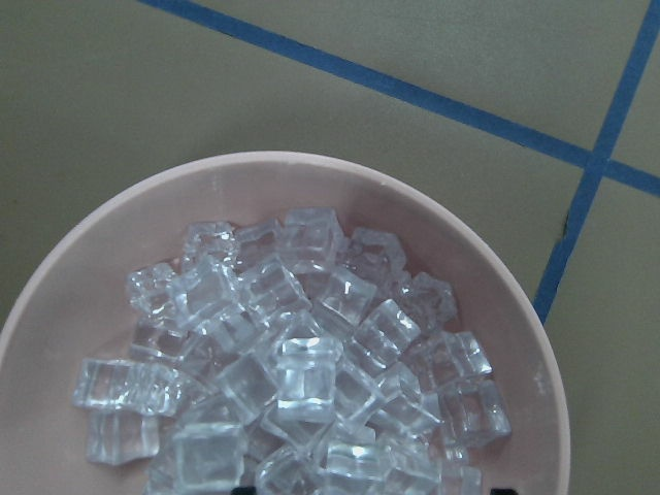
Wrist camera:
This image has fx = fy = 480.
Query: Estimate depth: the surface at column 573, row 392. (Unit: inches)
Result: 10 inches
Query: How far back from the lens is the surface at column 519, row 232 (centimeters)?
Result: 26 centimeters
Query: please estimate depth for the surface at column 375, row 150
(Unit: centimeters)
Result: 26 centimeters
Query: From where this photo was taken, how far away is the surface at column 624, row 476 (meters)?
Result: 0.25 meters
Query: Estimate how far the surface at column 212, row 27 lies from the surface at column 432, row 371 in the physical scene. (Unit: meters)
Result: 0.21 meters
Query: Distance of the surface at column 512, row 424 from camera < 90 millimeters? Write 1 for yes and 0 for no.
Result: 0
